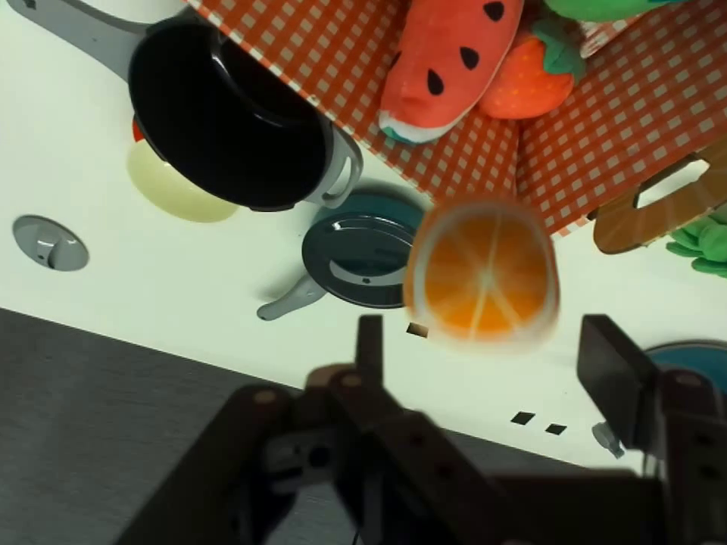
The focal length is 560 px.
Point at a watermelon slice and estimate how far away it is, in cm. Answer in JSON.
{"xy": [445, 69], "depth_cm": 25.8}
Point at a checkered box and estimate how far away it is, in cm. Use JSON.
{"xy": [653, 136], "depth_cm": 26.7}
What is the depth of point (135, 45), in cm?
28.6
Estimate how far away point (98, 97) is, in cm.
39.9
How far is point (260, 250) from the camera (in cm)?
49.2
